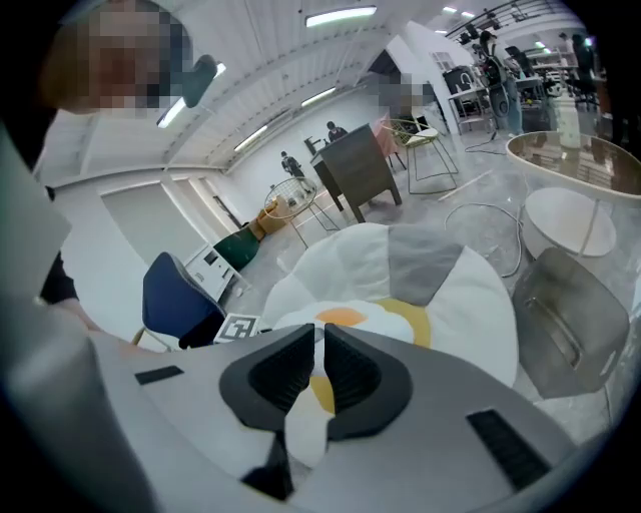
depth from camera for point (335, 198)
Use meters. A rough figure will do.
1.9
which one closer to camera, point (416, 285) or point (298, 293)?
point (416, 285)
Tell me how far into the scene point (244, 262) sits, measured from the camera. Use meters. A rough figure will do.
2.7
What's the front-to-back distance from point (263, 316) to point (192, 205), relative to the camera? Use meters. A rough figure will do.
1.9
